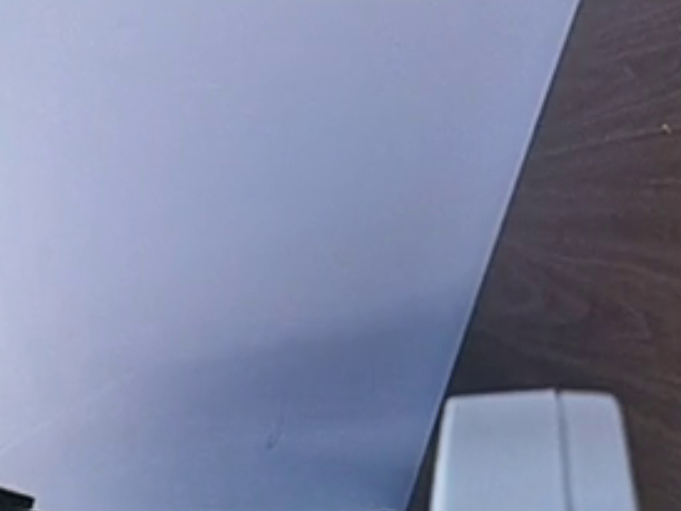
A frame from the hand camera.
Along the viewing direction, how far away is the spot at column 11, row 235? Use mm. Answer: 813 mm.
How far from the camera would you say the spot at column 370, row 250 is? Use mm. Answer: 853 mm.
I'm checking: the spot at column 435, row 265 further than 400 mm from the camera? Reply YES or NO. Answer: YES.
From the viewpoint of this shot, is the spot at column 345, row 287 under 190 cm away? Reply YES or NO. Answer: YES.
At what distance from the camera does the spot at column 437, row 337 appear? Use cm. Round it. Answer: 86 cm.
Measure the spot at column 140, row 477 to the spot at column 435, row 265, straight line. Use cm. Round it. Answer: 37 cm.
